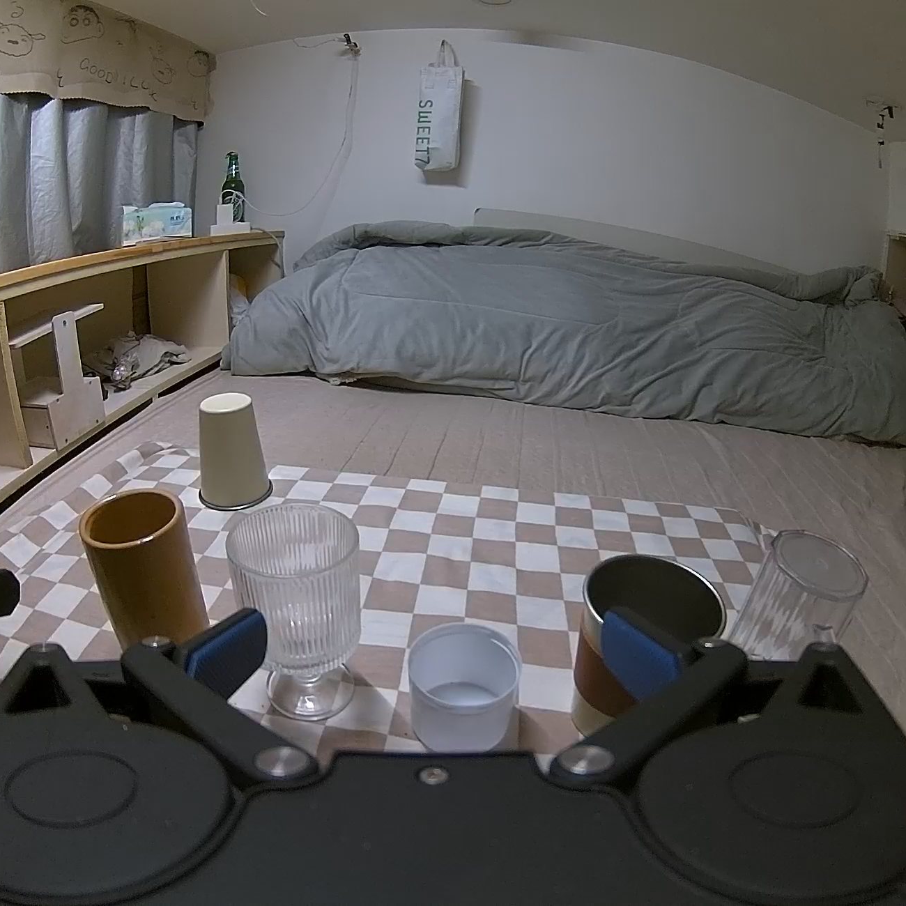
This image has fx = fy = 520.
A person stands in front of the camera, facing it. Which of their hands, left or right, is nearer to the brown cup at (139, 605)? Right
If a depth image from this camera shows near things brighter, would the small white cup at (231, 461) appear brighter than the brown cup at (139, 605)? No
